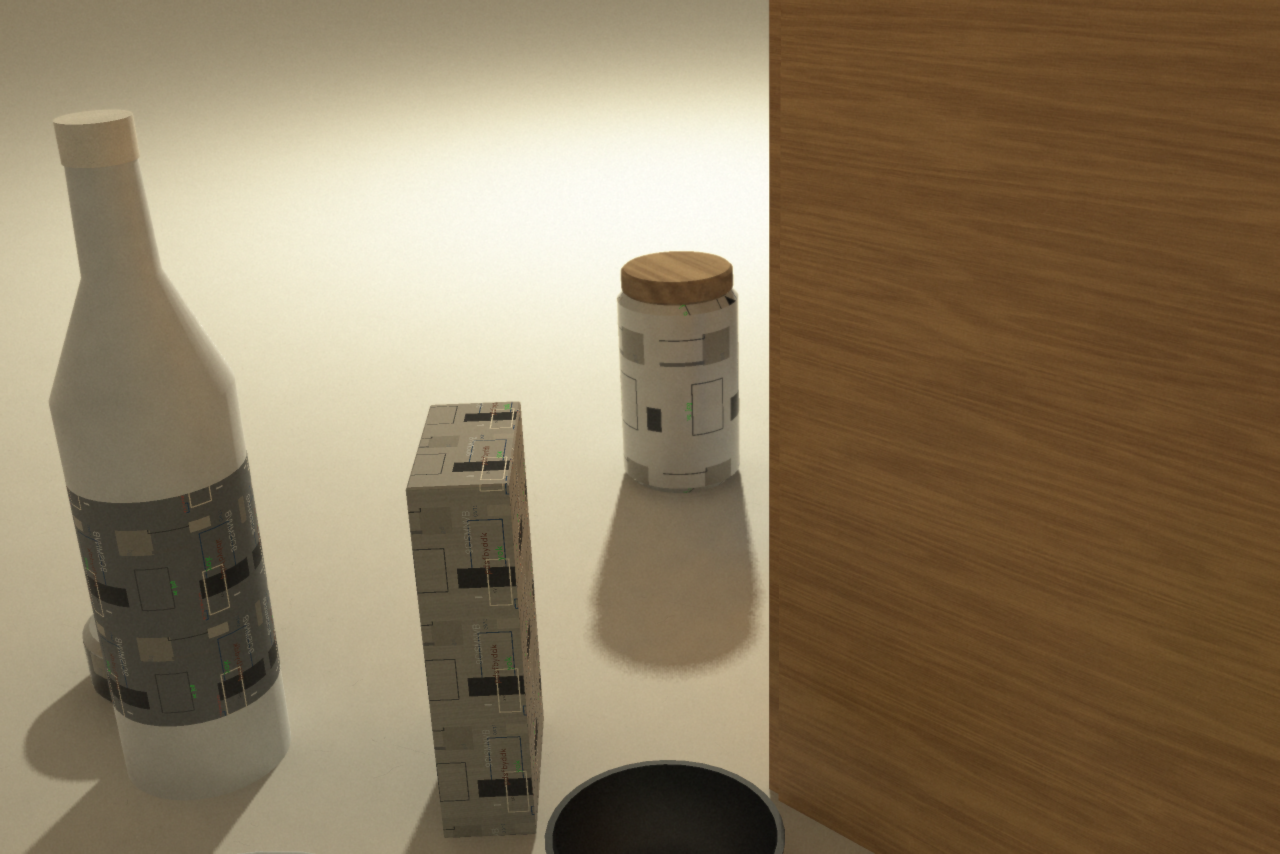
### From the camera, how far is the point at (807, 91)?
50.4 centimeters.

### What's the depth of the box @ (478, 616) in this frame?
57.5 centimeters.

### So how far is the jar @ (679, 370) from the box @ (478, 616)?
34.0 centimeters.

### how far is the bottle @ (161, 494) from the point at (565, 113) in real life
160.3 centimeters.

### Looking at this photo, what's the depth of the bottle @ (161, 494)?
59.1 centimeters.

### between the point at (565, 113) and the jar @ (679, 370) which is further from camera
The point at (565, 113).

### How far from the camera would you say the point at (249, 432) is?
104.2 centimeters.

